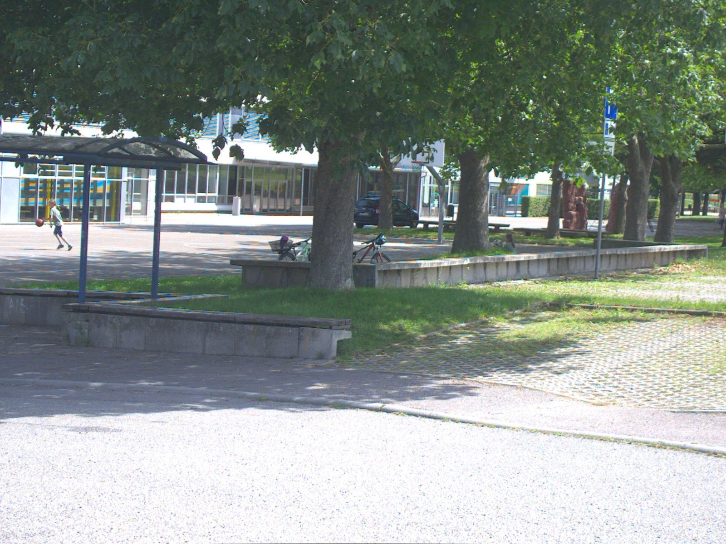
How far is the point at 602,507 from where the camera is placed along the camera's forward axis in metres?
8.76

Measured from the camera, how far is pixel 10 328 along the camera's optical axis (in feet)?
67.9

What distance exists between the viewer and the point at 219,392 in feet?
46.0

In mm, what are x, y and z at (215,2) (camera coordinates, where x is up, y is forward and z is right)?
(2521, 14569, -1380)

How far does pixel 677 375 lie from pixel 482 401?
2.77 meters

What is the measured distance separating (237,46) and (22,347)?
5.57 meters

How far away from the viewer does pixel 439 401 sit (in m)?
13.3

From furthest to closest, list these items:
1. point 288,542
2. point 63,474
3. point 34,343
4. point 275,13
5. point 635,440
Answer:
point 34,343
point 275,13
point 635,440
point 63,474
point 288,542

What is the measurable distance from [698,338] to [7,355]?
768 cm

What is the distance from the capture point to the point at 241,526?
8.18 m

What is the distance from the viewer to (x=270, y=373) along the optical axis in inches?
606

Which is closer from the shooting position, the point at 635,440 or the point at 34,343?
the point at 635,440

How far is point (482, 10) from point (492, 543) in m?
9.56

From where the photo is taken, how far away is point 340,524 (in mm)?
8263

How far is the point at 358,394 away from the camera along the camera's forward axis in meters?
13.8

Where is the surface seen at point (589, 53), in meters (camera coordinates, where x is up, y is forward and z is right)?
(2.56, 18.36, 2.67)

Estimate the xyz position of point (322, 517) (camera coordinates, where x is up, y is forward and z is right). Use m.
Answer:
(-1.32, 8.44, -0.22)

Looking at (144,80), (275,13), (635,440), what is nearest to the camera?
(635,440)

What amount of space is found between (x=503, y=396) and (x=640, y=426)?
1.63m

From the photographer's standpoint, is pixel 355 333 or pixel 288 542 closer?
pixel 288 542

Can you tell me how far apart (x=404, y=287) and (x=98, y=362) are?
19.9 feet

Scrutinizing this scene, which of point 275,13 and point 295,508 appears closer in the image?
point 295,508

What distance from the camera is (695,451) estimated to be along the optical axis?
10.7m
